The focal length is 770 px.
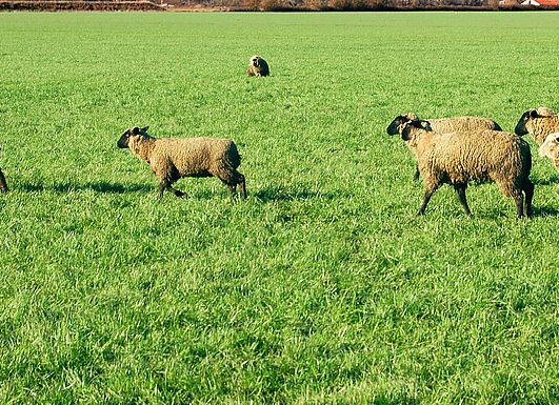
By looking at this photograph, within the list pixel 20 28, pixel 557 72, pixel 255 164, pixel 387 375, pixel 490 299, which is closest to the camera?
pixel 387 375

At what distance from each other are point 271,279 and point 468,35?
6234 centimetres

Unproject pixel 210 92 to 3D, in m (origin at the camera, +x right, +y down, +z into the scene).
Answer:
(-2.50, -3.99, 27.74)

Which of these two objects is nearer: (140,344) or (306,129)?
(140,344)

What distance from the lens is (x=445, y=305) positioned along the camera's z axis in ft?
25.6

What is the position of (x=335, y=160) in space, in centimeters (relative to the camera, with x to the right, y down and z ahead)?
(113, -85, 1554)

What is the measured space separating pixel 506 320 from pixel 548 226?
3.53m

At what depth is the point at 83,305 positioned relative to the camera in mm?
7889

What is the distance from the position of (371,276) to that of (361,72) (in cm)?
2777

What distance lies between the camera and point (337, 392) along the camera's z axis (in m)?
6.06

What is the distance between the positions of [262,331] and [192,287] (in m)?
1.40

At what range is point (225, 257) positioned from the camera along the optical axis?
9341 mm

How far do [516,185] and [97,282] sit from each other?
5790 mm

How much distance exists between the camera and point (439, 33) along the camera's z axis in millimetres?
70147

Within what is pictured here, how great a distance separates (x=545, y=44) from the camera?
5431 centimetres

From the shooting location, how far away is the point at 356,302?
26.1 feet

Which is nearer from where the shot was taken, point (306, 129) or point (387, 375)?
point (387, 375)

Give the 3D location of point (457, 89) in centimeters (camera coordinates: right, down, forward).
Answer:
(660, -418, 2828)

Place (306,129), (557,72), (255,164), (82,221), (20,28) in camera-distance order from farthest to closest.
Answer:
1. (20,28)
2. (557,72)
3. (306,129)
4. (255,164)
5. (82,221)

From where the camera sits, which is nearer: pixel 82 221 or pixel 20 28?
pixel 82 221

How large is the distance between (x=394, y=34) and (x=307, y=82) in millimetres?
40079

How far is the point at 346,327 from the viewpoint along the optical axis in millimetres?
7269

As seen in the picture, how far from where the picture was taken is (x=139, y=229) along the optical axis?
10525 millimetres
